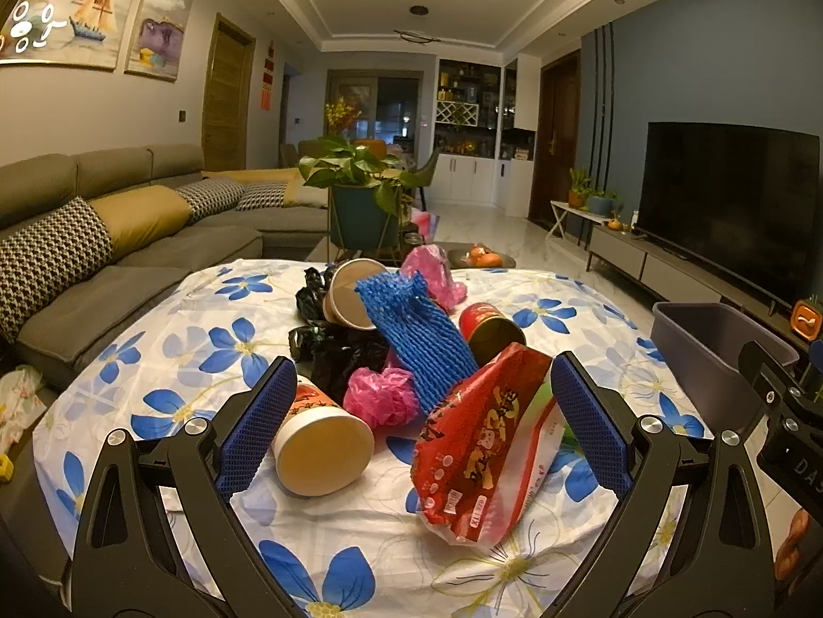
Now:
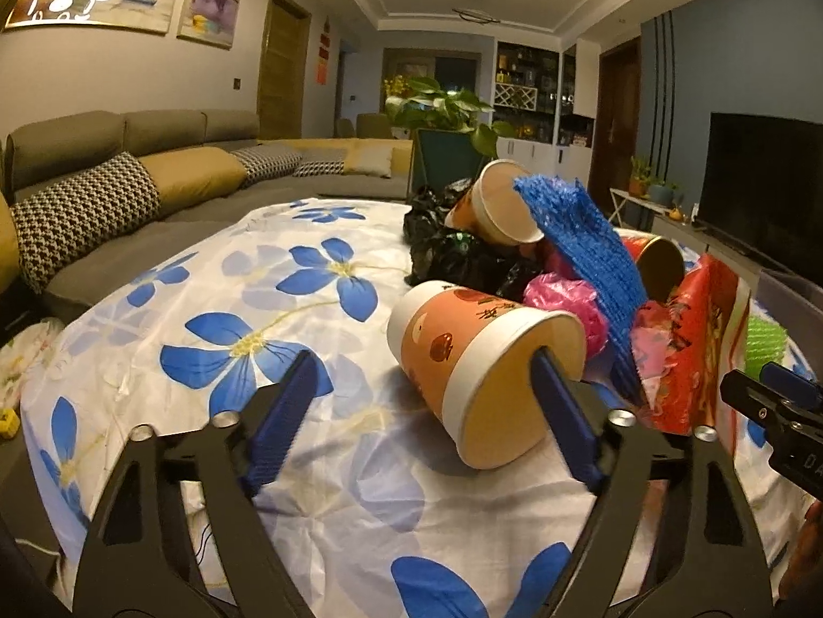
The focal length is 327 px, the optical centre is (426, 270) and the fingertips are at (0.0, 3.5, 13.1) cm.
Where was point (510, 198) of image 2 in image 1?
[352, 299]
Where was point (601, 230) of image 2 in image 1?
[432, 317]
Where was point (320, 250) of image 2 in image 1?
[230, 332]
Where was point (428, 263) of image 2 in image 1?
[299, 347]
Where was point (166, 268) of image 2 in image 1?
[123, 347]
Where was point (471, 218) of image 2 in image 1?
[330, 309]
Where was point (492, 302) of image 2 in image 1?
[302, 400]
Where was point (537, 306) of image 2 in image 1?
[344, 396]
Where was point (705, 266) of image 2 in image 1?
[500, 361]
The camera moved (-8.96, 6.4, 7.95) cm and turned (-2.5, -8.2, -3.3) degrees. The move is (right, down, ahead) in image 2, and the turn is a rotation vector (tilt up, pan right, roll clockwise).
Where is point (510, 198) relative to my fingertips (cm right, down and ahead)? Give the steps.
Same point in image 1: (352, 299)
Lens distortion: small
Without the rotation = (352, 299) rotated by (2.5, 8.2, 3.3) degrees = (399, 281)
Disparity in x = 399 − 510 = -111 px
Pixels from centre = 399 − 426 = -27 px
Depth = (focal length × move right − pixels from centre × move ahead) / disparity = (327 × (-8.96) − (-27) × 7.95) / (-111) = (-2929.92 − (-214.65)) / (-111) = -2715.27 / (-111) = 24.5 cm
Right of the camera ≈ 6.5 cm
Down from the camera ≈ -5.6 cm
Offset = (right, down, depth) − fingertips = (6.5, -5.6, 24.5) − (0.0, 3.5, 13.1) = (6.5, -9.1, 11.4) cm
Between the fingers? no
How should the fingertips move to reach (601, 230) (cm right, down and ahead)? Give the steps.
Same point in image 1: (432, 317)
Lens distortion: too large to triangulate
Depth by eye ≈ 22.6 cm
Right of the camera ≈ 13.6 cm
Down from the camera ≈ -3.1 cm
Offset = (right, down, depth) − fingertips = (13.6, -3.1, 22.6) − (0.0, 3.5, 13.1) = (13.6, -6.6, 9.5) cm
Between the fingers? no
